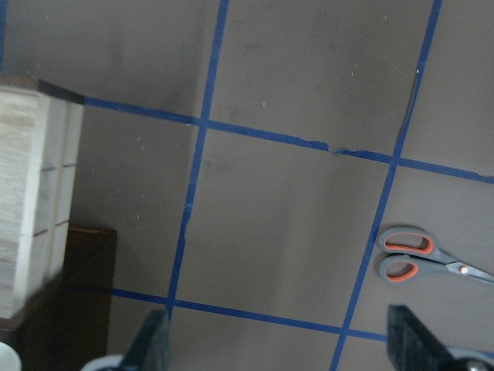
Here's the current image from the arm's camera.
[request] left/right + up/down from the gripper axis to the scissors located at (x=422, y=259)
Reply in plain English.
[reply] The alignment correction needed for the scissors located at (x=422, y=259) in the gripper's frame is 21.7 cm to the right and 7.1 cm down.
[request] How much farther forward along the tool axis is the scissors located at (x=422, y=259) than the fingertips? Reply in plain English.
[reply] The fingertips would come level with the scissors located at (x=422, y=259) after a forward move of 31.3 cm.
